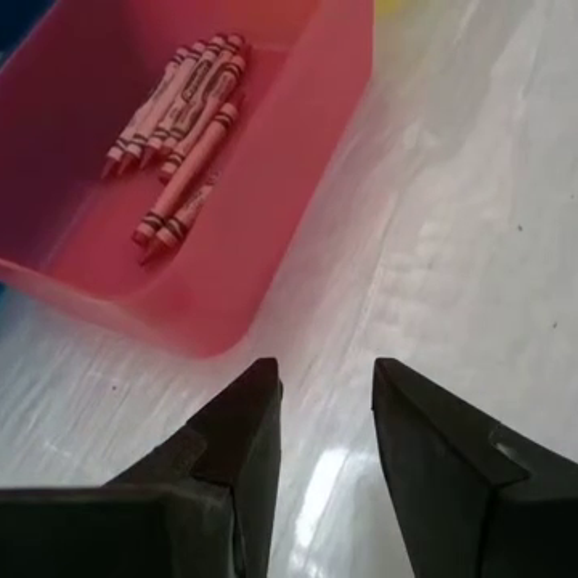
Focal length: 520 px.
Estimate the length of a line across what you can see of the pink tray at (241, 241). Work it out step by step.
Real size ~ 13.4 cm
Opposite edges: (12, 56), (309, 201)
Size in the image = sqrt((309 - 12)**2 + (201 - 56)**2) = 331 px
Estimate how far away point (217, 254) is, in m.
0.157
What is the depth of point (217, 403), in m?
0.084
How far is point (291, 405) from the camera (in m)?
0.181
